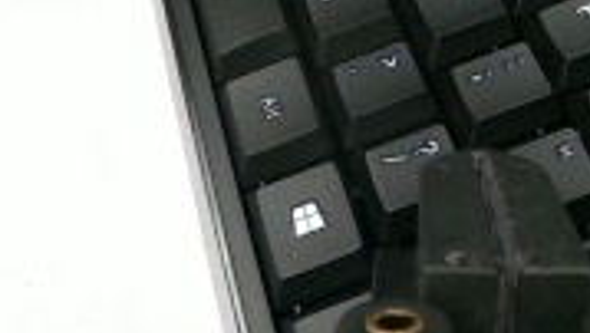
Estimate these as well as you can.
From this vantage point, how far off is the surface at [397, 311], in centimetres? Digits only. 6.8
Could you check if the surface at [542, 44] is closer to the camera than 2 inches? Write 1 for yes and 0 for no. 0
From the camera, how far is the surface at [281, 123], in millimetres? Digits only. 129
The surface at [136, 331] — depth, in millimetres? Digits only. 134
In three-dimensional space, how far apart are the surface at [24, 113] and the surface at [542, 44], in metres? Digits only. 0.112
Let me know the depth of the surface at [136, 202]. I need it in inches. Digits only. 5.8
